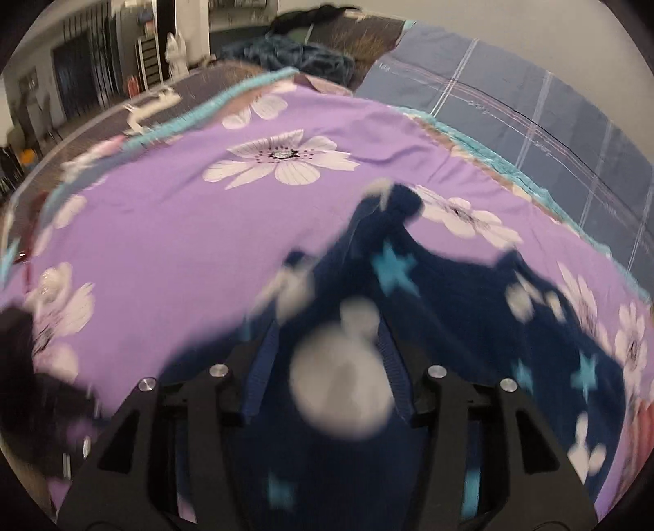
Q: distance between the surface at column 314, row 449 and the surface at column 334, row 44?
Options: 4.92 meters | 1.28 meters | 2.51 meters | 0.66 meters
1.28 meters
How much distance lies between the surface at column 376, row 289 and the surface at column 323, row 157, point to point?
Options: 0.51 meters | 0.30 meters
0.30 meters
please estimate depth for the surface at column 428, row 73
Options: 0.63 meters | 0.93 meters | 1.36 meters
0.63 meters
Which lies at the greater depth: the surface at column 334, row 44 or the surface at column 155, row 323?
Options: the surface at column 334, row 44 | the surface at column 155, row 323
the surface at column 334, row 44
